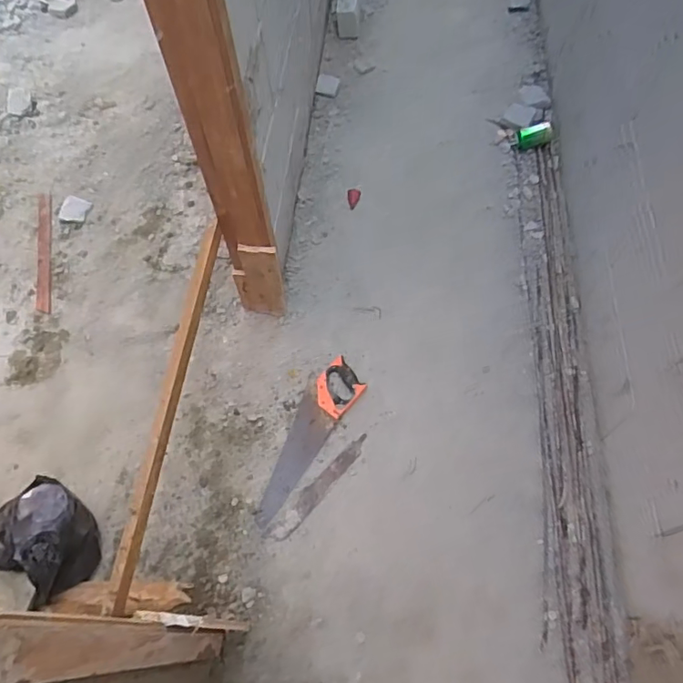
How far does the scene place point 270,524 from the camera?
1.226 m

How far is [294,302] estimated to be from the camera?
1507mm

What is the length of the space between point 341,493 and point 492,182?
3.587 feet

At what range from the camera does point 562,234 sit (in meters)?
1.572

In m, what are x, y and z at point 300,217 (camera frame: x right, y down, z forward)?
(-0.123, -0.378, 1.642)

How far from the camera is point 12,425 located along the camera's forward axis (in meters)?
1.362

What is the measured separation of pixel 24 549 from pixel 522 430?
1.116 metres

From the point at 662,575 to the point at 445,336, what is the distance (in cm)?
70.9

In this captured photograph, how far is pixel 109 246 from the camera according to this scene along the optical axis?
1638mm

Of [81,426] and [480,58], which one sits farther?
[480,58]

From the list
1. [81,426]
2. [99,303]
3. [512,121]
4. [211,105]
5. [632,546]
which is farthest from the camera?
[512,121]

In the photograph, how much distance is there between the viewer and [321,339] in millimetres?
1450

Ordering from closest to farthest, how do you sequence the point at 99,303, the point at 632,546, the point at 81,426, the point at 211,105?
the point at 211,105 < the point at 632,546 < the point at 81,426 < the point at 99,303

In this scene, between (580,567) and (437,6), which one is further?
(437,6)

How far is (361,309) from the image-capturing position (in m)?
1.507

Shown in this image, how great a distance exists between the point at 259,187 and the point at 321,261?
1.524ft

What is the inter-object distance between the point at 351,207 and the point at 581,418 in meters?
0.897

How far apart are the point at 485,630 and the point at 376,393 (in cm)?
56.3

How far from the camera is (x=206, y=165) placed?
41.08 inches

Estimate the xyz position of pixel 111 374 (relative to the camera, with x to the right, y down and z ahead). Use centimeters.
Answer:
(-60.3, 8.7, 141.5)

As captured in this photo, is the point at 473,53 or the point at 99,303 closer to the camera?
the point at 99,303

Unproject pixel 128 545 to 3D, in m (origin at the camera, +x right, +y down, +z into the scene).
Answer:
(-0.350, 0.336, 0.888)

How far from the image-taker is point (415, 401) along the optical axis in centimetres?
133.6
